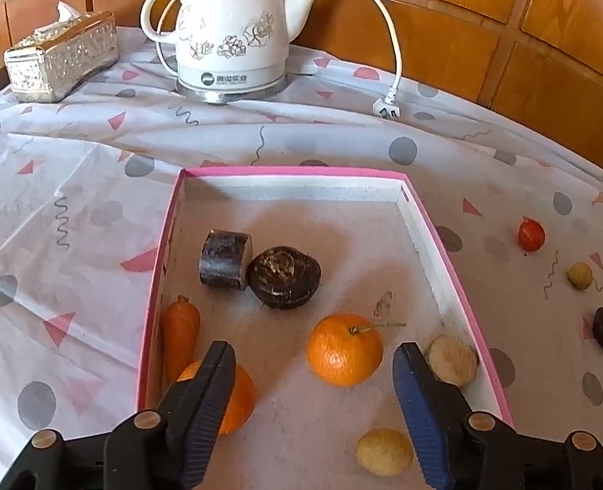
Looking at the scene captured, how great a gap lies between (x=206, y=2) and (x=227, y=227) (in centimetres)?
28.7

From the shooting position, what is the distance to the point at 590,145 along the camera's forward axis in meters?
0.432

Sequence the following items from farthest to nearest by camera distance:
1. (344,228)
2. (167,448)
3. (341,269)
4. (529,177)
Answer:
(529,177) → (344,228) → (341,269) → (167,448)

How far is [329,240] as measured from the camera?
0.275m

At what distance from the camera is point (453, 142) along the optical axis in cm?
37.3

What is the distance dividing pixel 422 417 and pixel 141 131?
385mm

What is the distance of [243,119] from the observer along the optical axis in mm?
375

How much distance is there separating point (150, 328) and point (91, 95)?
416 millimetres

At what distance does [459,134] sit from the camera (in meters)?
0.438

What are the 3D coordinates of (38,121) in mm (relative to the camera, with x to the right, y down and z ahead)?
(-354, -167, 376)

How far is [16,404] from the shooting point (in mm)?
159

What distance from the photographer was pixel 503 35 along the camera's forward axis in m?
0.395

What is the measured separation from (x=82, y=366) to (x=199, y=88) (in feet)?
1.179

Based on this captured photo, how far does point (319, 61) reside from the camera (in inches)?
19.19

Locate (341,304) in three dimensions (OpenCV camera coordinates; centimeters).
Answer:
(2.6, 3.9, 23.7)

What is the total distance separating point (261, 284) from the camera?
0.715 feet

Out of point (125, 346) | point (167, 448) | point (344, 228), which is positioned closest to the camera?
point (167, 448)

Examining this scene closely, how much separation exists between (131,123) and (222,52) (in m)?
0.133

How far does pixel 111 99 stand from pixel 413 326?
1.452 feet

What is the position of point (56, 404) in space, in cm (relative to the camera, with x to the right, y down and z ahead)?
(-14.6, 9.3, 16.5)

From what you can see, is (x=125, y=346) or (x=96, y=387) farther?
(x=125, y=346)

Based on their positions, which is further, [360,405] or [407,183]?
[407,183]

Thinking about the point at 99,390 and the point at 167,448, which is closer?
the point at 167,448
